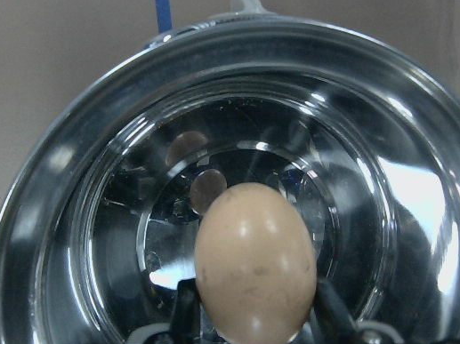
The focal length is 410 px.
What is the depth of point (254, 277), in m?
0.138
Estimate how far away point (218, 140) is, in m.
0.253
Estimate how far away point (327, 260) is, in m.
0.275
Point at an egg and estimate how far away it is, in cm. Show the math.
Pixel: (254, 252)
Edge pixels: (195, 268), (315, 268)
Size in the image = 315 − 195 = 120 px
Actual size ≈ 4.4 cm
Depth = focal length × actual size / size in the image = 410 × 4.4 / 120 = 15.0 cm
